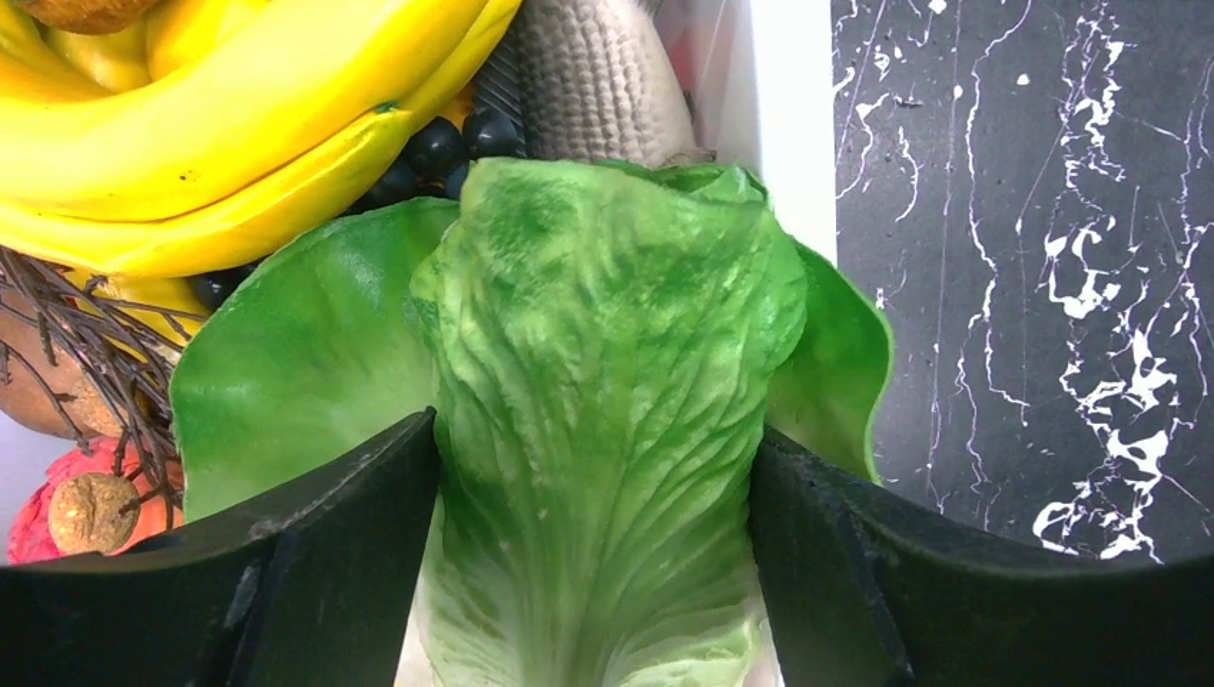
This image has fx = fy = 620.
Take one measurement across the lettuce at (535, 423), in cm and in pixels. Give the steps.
Real size ≈ 15.8 cm
Opposite edges: (178, 423), (868, 423)
Size in pixels = 868 − 178 = 690 px
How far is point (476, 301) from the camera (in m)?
0.11
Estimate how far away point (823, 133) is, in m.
0.13
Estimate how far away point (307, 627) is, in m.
0.08
